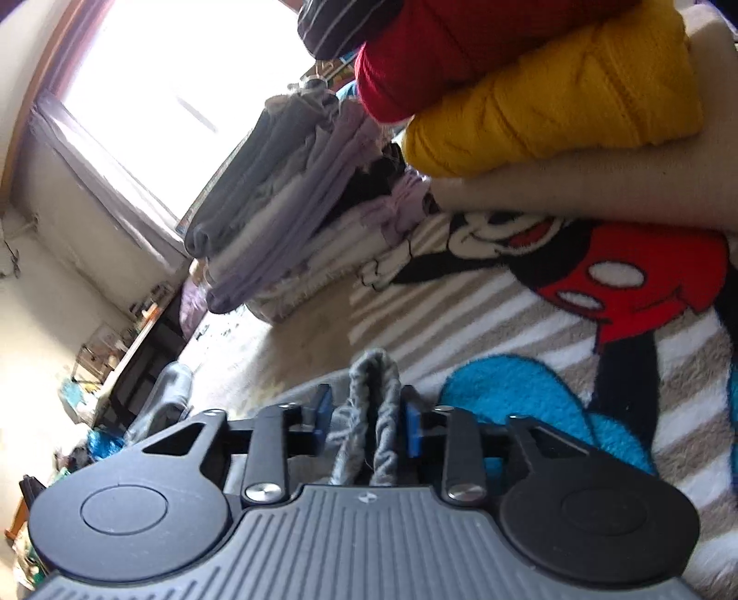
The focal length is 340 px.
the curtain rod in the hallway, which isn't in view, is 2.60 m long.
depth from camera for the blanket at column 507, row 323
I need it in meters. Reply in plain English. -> The camera is 0.15 m from the blanket at column 507, row 323.
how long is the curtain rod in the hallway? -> the hallway curtain rod is 2.60 m long.
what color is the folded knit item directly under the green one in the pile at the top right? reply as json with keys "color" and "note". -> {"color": "yellow", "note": "the folded item right above it is red, not green"}
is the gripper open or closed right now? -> open, with a gap between the jaws
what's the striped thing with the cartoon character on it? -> it looks like a fuzzy blanket with a mickey mouse design.
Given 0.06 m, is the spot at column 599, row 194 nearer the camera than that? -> No.
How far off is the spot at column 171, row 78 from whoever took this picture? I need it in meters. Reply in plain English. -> It's roughly 1.25 m from the lens.
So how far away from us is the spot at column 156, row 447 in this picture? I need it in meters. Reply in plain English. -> It's roughly 0.07 m from the lens.
